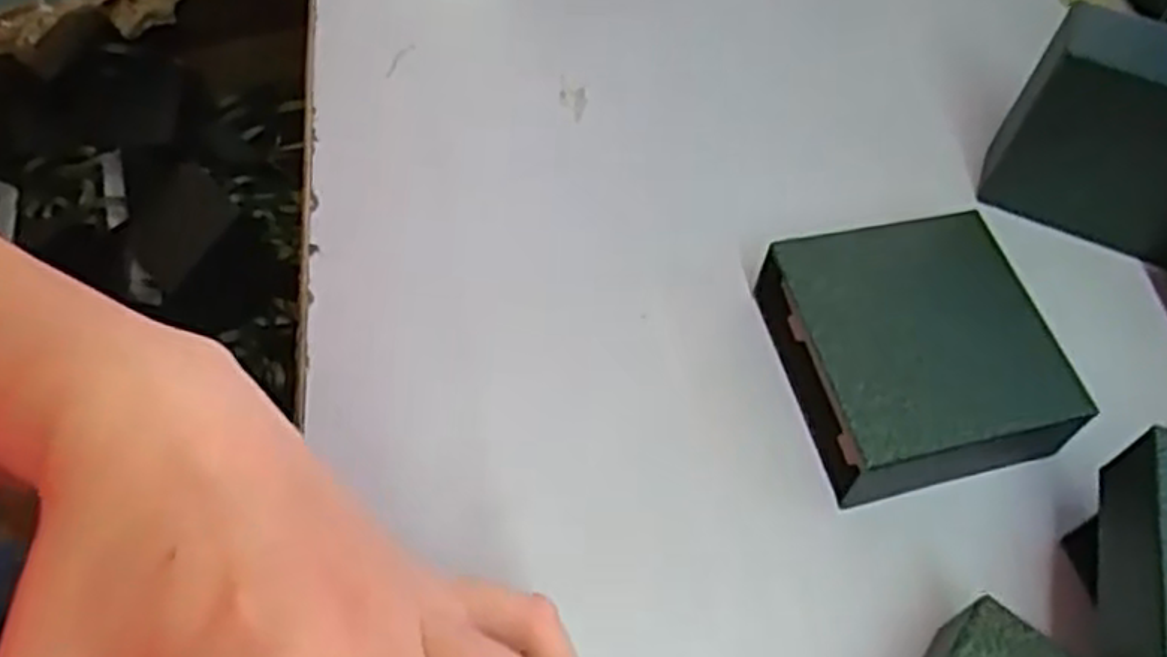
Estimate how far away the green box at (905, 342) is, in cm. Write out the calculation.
Opposite edges: (874, 225), (976, 474)
True size ≈ 10.2 cm
Size in pixels = sqrt((976 - 874)^2 + (474 - 225)^2) = 269 px
Focal length ≈ 970 px
Distance = focal length * true size / size in pixels = 970 * 10.2 / 269 = 36.8 cm
